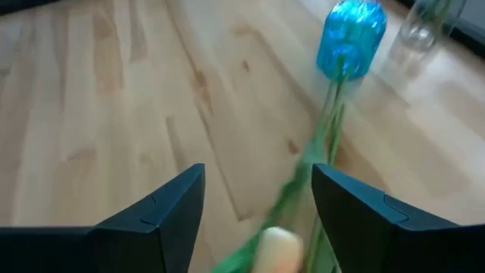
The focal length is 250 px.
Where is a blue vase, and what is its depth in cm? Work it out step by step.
Location: (354, 29)
Opposite edges: (322, 32), (378, 45)
Span in pixels = √((378 − 322)² + (45 − 32)²) = 57 px
Actual span ≈ 6.5 cm
Distance from the camera = focal length × actual span ÷ span in pixels = 250 × 6.5 ÷ 57 = 28.5 cm
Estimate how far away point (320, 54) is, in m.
0.32
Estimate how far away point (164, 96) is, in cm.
33.2
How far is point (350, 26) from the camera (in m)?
0.27
